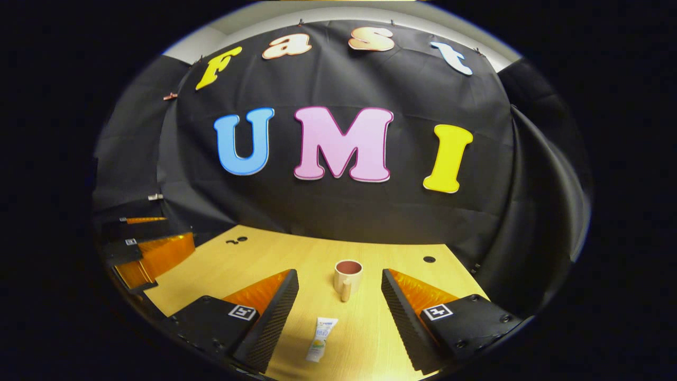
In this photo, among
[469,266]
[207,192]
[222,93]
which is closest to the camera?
[222,93]

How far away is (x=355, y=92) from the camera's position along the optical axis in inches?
20.29

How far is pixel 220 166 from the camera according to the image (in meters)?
0.68

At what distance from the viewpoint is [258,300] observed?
85 mm

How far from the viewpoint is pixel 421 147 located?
560 mm

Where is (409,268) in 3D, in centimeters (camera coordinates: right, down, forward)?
(25.5, 30.3, 53.2)

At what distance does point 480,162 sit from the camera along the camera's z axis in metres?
0.52

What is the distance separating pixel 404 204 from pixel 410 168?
0.549 feet

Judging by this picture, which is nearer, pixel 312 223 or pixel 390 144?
pixel 390 144

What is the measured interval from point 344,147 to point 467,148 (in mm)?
500

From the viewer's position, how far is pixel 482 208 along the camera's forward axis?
58.2 centimetres

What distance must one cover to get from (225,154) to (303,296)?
0.72 meters

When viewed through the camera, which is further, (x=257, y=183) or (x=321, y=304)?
(x=257, y=183)

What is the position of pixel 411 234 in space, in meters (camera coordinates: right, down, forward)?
(0.325, 0.198, 0.696)

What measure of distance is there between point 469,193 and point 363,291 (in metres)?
0.61

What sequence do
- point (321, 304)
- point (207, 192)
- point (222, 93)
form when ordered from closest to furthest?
point (321, 304) < point (222, 93) < point (207, 192)

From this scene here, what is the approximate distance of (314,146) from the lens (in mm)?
603

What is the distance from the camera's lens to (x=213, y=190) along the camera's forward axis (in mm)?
740

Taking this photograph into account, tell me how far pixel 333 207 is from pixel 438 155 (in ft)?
1.59

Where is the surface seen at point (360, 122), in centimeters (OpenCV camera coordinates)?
(7.6, -29.5, 55.7)

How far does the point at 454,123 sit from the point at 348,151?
443mm

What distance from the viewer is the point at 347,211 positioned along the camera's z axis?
697 mm

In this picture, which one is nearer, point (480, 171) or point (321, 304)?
point (321, 304)
